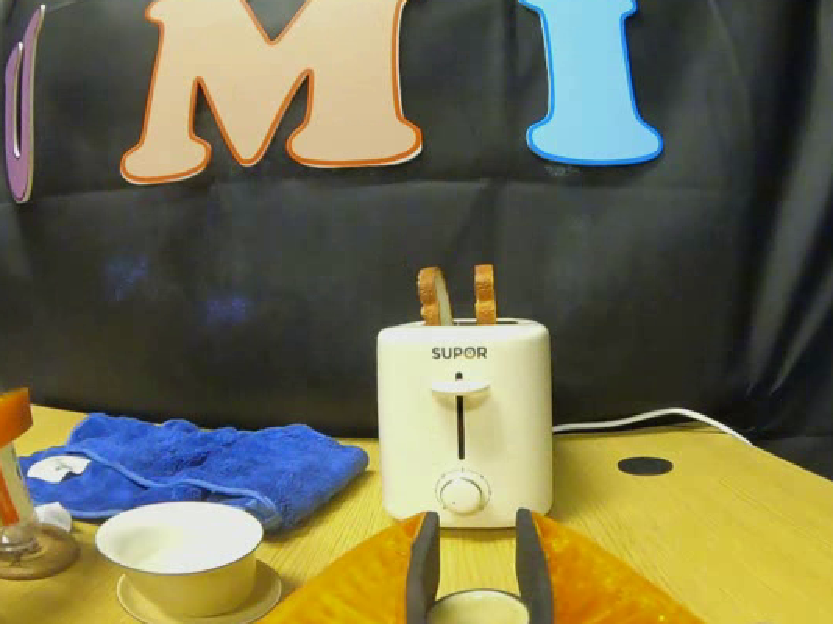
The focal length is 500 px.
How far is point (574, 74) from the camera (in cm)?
56.2
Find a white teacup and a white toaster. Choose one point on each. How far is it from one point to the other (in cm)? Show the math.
White teacup: pixel (180, 548), depth ≈ 20.0 cm
White toaster: pixel (464, 372), depth ≈ 33.6 cm
Gap in the image plane ≈ 17.6 cm
Depth gap = 33.6 - 20.0 = 13.6 cm
Straight-line distance = √(gap in the image plane² + depth gap²) = √(17.6² + 13.6²) = 22.2 cm
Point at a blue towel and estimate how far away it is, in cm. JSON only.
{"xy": [270, 470], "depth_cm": 36.3}
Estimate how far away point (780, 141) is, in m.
0.56
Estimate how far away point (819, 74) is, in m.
0.55
